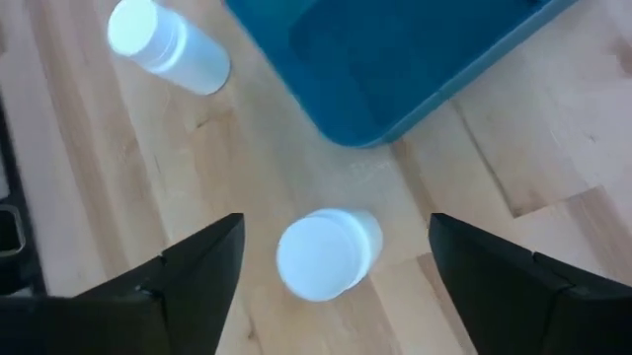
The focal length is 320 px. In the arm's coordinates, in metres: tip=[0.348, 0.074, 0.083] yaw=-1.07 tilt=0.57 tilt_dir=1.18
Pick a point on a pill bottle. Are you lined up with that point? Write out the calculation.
Pill bottle: at (326, 250)
Spot straight below the gripper: (388, 217)
Offset right in the image ≈ -0.015 m
Offset up in the image ≈ -0.011 m
Image right, in the arm's axes = (cos(yaw), sin(yaw)) = (cos(-1.07), sin(-1.07)) = (0.480, -0.877)
Image up, in the arm's axes = (-sin(yaw), cos(yaw)) = (0.877, 0.480)
Move = offset right × image right + offset up × image up = -0.015 × (0.480, -0.877) + (-0.011) × (0.877, 0.480) = (-0.017, 0.008) m
Goal = tip + move = (0.348, 0.074) + (-0.017, 0.008) = (0.331, 0.082) m
Length of the move = √((-0.017)² + 0.008²) = 0.019 m
Lined up (within 0.02 m)? 0.019 < 0.02, so yes
